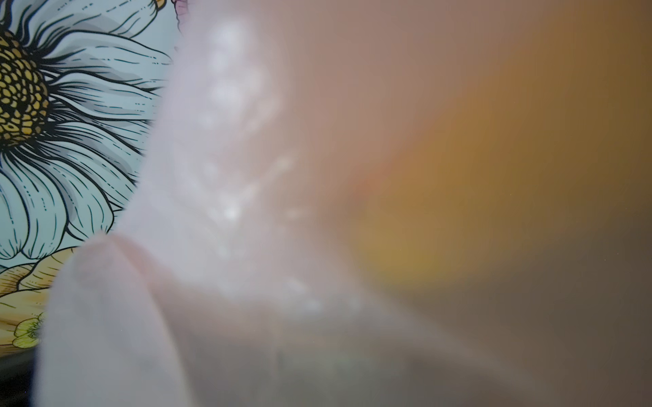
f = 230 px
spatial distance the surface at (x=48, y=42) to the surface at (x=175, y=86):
98 mm
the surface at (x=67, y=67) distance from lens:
221 mm
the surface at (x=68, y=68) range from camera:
221 mm
